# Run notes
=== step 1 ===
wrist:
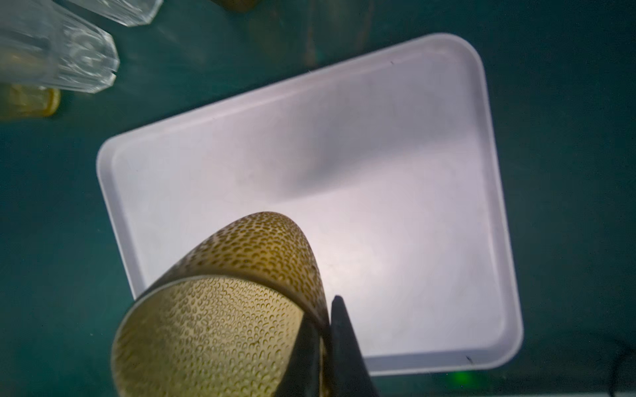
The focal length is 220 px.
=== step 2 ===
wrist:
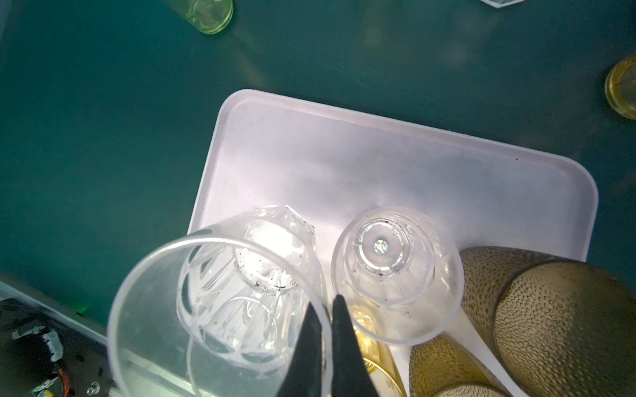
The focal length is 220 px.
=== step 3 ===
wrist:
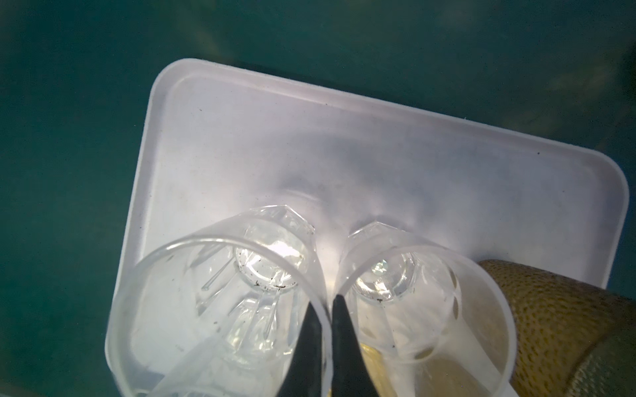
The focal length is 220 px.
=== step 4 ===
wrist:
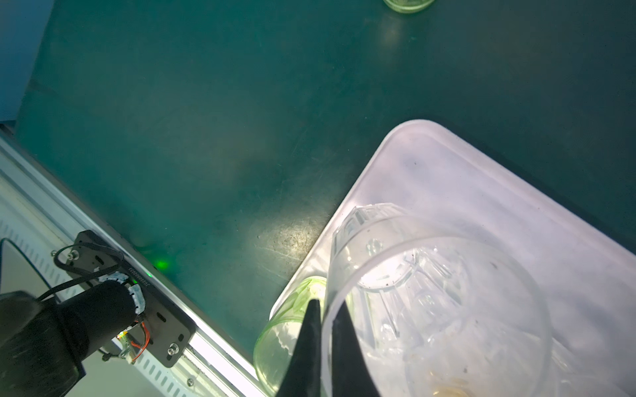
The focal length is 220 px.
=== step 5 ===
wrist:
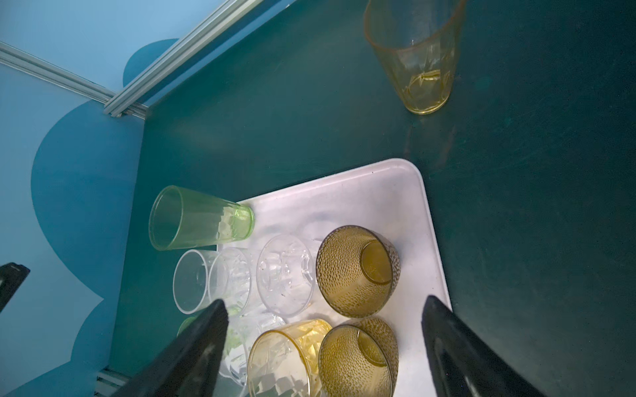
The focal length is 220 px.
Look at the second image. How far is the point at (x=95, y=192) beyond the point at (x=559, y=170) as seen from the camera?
about 8.8 centimeters

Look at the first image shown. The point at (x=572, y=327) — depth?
about 19.8 centimeters

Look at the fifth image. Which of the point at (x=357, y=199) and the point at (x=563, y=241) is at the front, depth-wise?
the point at (x=563, y=241)

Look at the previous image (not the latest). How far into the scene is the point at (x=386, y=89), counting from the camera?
about 21.0 centimeters

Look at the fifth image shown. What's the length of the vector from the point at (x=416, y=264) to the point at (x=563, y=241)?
about 13.5 centimeters

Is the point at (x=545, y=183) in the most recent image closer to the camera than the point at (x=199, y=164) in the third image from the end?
no

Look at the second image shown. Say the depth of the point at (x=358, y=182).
about 24.3 centimeters

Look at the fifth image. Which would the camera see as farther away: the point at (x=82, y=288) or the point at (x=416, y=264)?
the point at (x=82, y=288)

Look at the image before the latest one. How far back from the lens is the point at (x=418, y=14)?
about 19.8 centimeters

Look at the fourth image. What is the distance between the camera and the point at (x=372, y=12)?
about 20.5 centimeters

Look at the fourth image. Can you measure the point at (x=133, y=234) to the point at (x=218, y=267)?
about 12.3 centimeters

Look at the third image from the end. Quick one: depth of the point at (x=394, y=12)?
about 18.7 centimeters

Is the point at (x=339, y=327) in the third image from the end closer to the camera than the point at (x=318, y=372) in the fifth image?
yes

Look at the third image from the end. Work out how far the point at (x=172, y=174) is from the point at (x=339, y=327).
about 19.1 centimeters

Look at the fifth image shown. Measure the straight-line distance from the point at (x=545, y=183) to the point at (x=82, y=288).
about 93.6 centimeters

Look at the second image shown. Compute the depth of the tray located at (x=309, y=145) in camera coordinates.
about 25.4 centimeters

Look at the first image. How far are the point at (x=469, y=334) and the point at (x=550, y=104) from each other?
about 20.1 centimeters

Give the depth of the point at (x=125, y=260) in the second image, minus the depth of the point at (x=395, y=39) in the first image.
9.4 centimeters

